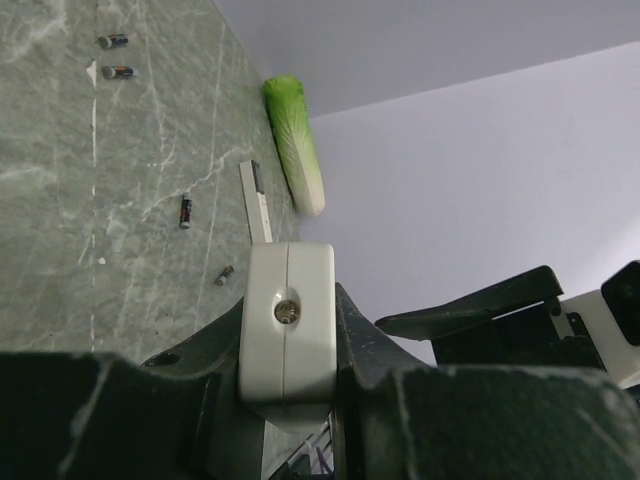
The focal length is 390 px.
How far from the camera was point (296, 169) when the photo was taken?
83.1cm

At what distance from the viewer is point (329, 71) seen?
836mm

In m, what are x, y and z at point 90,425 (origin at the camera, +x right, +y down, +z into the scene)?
(-0.020, 0.016, 0.033)

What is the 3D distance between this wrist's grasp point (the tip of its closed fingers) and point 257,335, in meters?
0.06

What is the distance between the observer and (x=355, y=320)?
0.11 m

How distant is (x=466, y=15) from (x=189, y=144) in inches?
23.33

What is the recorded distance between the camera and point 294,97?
0.78 m

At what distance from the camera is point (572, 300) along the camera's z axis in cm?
25.5

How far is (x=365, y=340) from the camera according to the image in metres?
0.09

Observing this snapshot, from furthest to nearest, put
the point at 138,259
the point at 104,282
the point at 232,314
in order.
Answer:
the point at 138,259
the point at 104,282
the point at 232,314

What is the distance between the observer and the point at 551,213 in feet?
2.69

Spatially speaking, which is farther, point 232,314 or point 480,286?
point 480,286

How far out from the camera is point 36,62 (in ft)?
0.90

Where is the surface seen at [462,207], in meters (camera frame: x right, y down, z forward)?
(0.317, -0.077, 0.862)

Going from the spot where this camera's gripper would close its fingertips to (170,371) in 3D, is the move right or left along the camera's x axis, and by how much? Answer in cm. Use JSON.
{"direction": "left", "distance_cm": 1.9}

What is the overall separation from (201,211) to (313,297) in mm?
407

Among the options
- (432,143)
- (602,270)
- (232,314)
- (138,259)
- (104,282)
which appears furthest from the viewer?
(432,143)

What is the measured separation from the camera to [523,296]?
251mm

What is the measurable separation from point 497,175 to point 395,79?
313 millimetres

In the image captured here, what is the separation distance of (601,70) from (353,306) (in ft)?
3.39

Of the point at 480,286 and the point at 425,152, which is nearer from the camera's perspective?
the point at 480,286

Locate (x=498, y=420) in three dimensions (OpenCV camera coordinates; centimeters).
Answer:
(1.5, 1.5, 3.2)

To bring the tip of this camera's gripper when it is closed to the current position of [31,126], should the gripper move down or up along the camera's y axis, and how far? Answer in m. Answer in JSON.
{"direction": "up", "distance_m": 0.096}

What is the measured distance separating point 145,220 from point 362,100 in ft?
2.35

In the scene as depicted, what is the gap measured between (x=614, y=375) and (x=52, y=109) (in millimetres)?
411

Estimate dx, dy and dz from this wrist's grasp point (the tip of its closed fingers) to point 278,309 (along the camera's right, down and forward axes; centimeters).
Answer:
(-0.3, -0.3, -6.1)

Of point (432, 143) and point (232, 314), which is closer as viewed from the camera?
point (232, 314)
